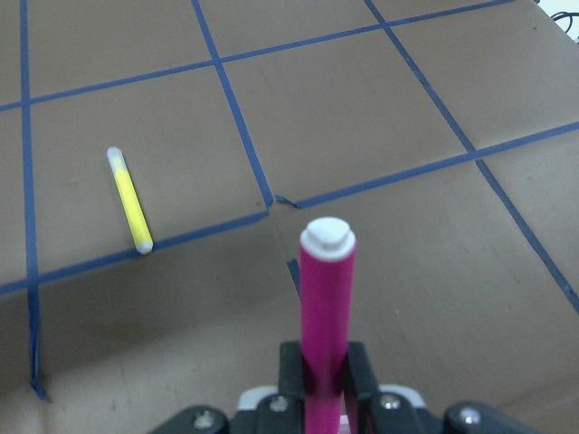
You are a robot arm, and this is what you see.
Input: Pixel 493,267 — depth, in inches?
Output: 16 in
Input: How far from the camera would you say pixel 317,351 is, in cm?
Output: 13 cm
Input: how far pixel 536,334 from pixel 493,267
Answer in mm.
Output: 70 mm
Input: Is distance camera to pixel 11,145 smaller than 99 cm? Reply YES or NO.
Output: YES
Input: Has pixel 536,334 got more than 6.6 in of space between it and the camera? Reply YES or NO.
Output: YES
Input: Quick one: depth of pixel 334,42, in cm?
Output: 57 cm
